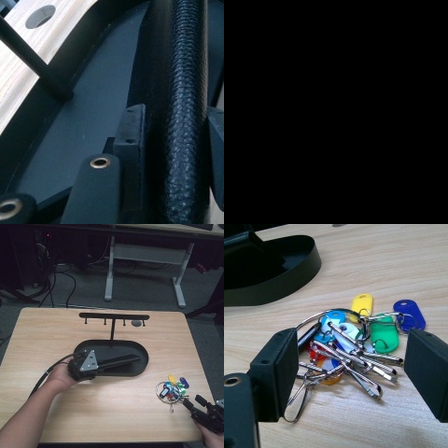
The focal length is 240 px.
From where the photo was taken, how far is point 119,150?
0.251 feet

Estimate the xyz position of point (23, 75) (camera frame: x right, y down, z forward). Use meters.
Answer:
(-0.101, -0.043, 0.301)

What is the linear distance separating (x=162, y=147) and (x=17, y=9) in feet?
1.335

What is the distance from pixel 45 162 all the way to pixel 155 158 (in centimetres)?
14.4

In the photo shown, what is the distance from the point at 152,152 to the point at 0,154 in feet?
0.498

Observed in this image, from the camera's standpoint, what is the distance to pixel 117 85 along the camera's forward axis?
222 millimetres

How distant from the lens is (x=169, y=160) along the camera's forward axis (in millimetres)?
84

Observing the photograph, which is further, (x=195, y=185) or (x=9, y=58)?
(x=9, y=58)

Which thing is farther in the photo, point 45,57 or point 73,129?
point 45,57

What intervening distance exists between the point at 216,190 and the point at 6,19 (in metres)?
0.424

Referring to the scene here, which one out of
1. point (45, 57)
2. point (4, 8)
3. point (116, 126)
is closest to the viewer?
point (116, 126)

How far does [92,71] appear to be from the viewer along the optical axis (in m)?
0.246

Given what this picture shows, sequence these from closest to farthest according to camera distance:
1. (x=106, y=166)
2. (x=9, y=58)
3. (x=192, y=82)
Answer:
(x=106, y=166) → (x=192, y=82) → (x=9, y=58)

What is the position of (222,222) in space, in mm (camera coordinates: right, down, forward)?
(63, 63, 129)

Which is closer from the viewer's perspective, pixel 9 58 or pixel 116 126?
pixel 116 126

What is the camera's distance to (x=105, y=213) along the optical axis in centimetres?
5.3

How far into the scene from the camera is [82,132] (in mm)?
211

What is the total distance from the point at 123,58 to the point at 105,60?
20 mm

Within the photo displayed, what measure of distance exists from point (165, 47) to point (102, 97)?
10.8 cm

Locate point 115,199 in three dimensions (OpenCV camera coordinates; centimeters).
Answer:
(0.1, 2.0, 5.7)

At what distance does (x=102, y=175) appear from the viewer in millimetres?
66

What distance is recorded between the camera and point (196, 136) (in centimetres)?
8.6

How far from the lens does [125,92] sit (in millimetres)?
213
